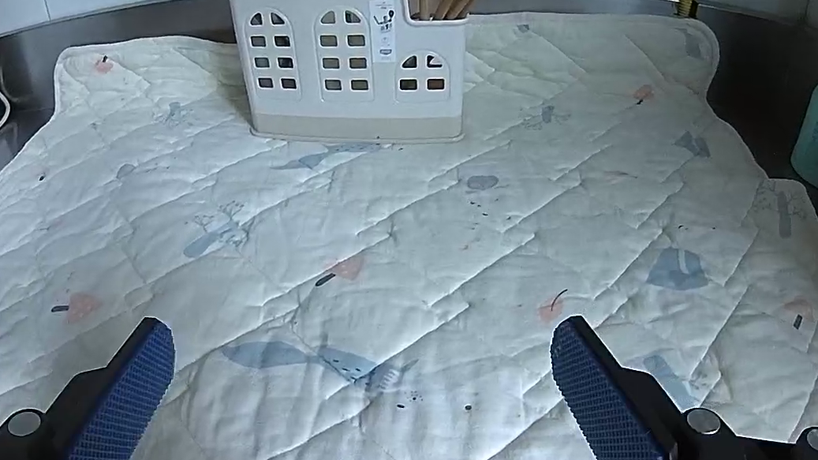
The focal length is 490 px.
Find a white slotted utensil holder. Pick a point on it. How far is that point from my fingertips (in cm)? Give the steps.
Where the fingertips would meet: at (362, 322), depth ≈ 12.9 cm
White slotted utensil holder: at (336, 58), depth ≈ 37.8 cm
Ahead = object depth − fingertip depth = 37.8 − 12.9 = 24.9 cm
Right of the fingertips ≈ -1.9 cm
Down from the fingertips ≈ -14.0 cm
Distance = √(ahead² + right² + down²) = √(24.9² + (-1.9)² + (-14.0)²) = 28.6 cm
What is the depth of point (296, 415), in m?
0.214
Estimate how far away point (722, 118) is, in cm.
42.0
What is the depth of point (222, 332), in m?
0.258
